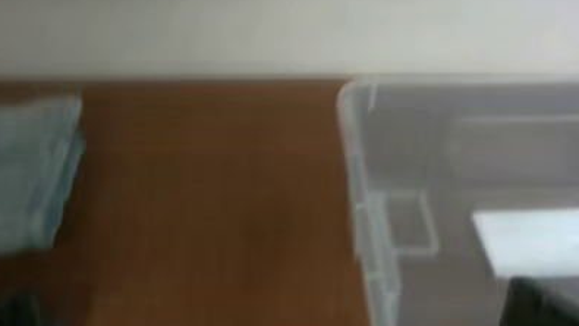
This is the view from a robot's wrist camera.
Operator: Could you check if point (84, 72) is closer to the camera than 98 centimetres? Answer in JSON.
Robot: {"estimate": true}
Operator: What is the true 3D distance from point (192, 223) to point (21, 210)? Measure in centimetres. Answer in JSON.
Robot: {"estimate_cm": 15.8}
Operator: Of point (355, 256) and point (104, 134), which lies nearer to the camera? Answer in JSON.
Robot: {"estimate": "point (355, 256)"}
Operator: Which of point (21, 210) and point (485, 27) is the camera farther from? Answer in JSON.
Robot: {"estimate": "point (485, 27)"}
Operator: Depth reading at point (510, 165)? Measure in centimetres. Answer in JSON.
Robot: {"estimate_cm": 47.8}
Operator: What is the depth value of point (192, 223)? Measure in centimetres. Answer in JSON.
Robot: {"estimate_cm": 47.4}
